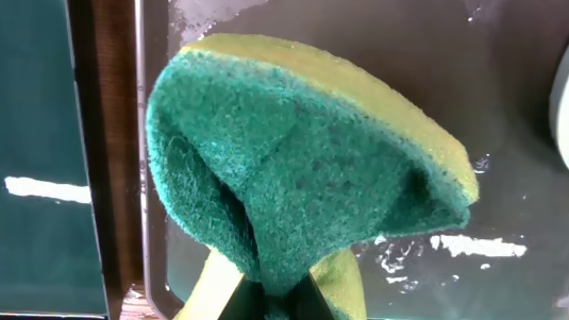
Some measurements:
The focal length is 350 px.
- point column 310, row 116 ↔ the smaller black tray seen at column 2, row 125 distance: 222 mm.
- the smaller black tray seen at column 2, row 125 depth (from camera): 202 mm.
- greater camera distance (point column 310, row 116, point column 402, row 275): Point column 402, row 275.
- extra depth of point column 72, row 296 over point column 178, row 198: 189 mm.
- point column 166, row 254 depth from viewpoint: 251 mm.
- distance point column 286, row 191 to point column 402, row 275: 242 mm.
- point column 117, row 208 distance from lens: 233 mm.
